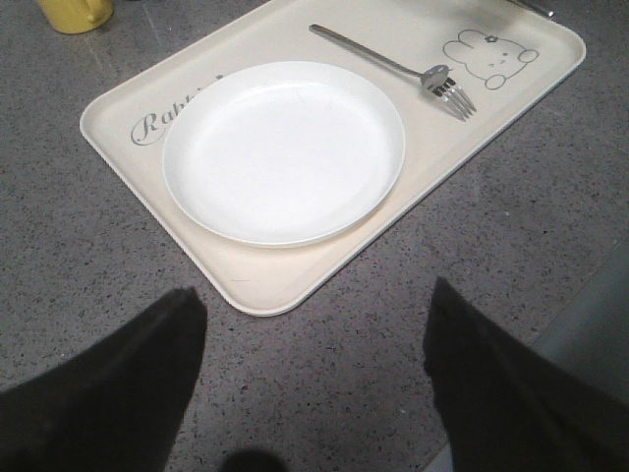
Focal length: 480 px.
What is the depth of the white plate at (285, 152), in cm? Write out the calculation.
Actual span ≈ 18.0 cm
Edges: (163, 154), (403, 154)
Apparent span = 403 − 163 = 240 px
Distance from the camera = focal length × actual span / apparent span = 480 × 18.0 / 240 = 36.0 cm
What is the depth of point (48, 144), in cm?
41.1
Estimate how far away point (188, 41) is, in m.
0.481
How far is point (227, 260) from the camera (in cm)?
33.1
